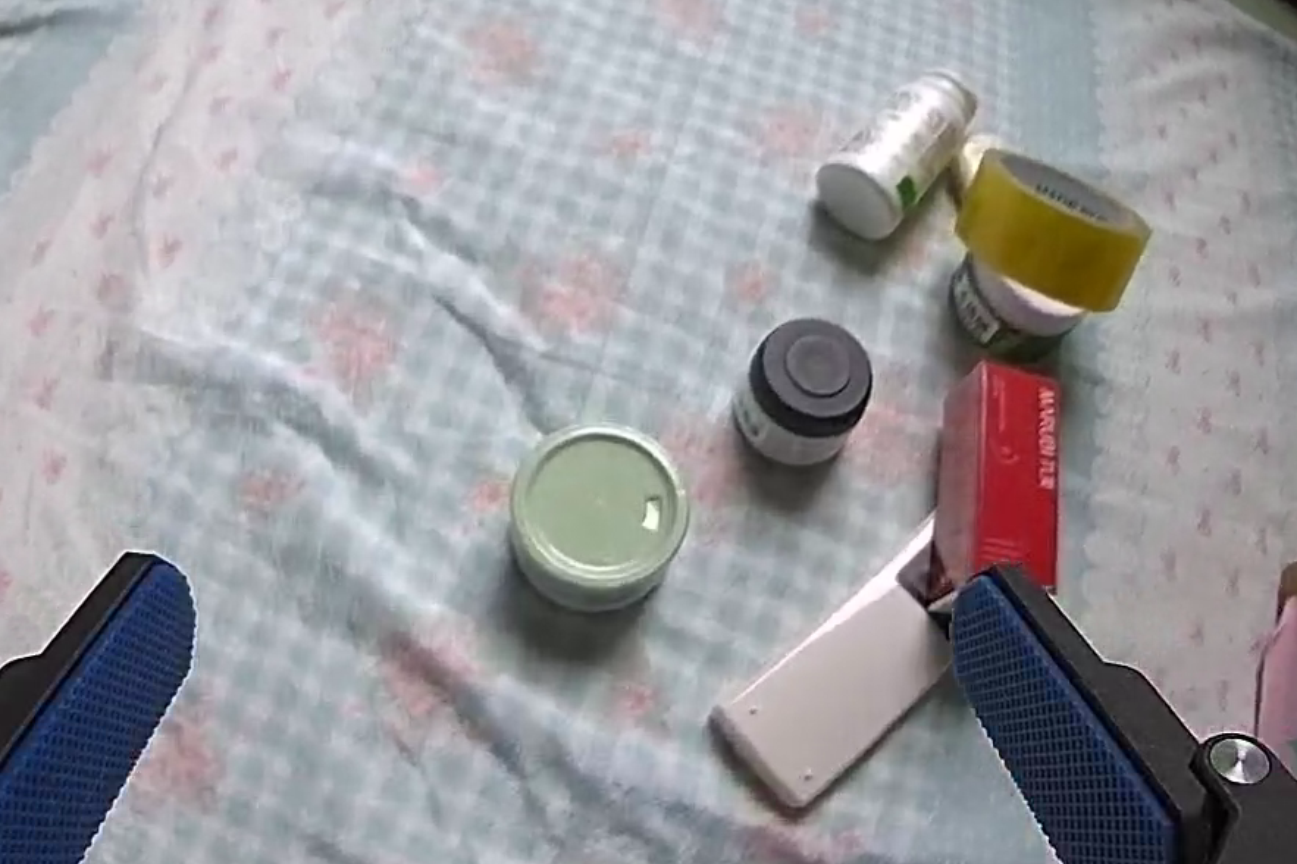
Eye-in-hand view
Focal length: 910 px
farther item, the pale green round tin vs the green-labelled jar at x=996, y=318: The green-labelled jar
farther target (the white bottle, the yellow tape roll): The white bottle
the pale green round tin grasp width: 69 millimeters
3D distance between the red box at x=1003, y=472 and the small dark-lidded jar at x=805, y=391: 92 millimeters
